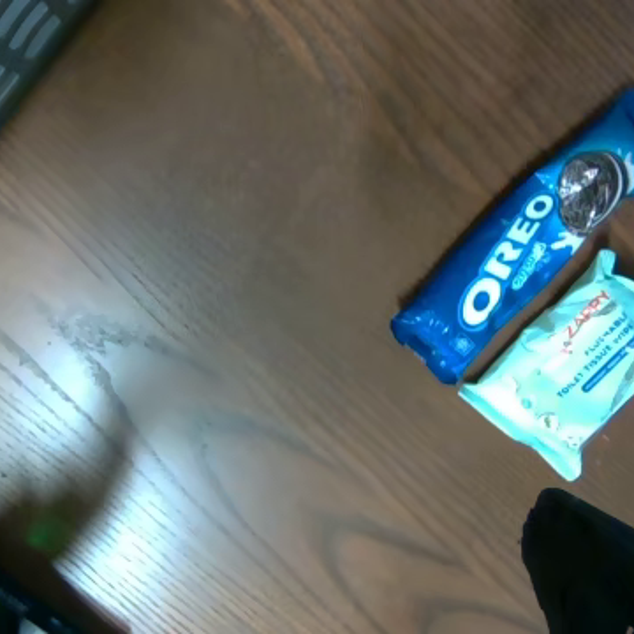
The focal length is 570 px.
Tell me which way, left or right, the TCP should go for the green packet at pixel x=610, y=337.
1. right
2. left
1. right
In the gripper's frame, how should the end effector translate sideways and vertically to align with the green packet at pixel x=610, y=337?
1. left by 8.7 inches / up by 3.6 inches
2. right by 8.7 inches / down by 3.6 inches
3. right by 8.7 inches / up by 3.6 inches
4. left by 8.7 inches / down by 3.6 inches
2. right by 8.7 inches / down by 3.6 inches
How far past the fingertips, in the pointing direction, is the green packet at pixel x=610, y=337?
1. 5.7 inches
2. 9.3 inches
2. 9.3 inches
